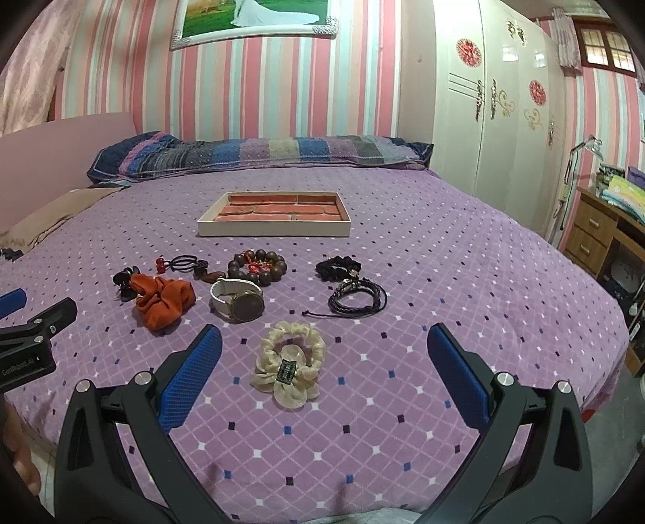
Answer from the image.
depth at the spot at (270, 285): 0.36 metres
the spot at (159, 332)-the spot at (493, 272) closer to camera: the spot at (159, 332)
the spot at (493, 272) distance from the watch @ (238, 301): 0.45 metres
